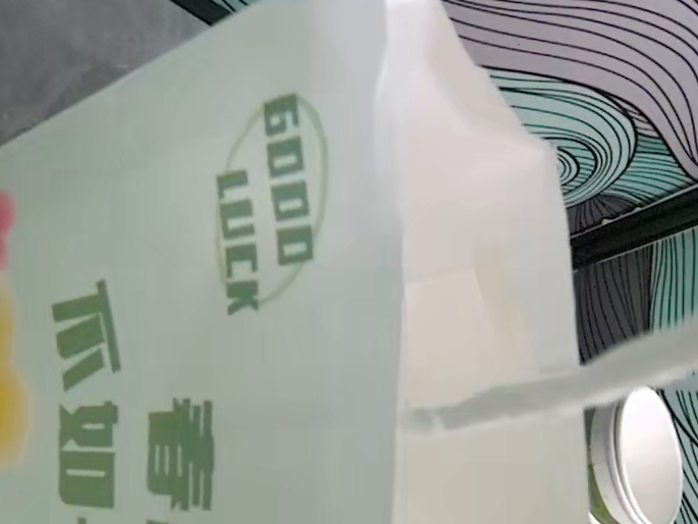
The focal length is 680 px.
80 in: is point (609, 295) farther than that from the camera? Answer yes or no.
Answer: No.
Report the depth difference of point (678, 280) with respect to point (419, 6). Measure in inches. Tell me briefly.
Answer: Around 27.3 in deeper.
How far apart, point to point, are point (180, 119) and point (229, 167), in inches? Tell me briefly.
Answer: approx 0.7 in
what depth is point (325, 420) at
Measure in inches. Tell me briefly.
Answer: About 3.9 in from the camera.
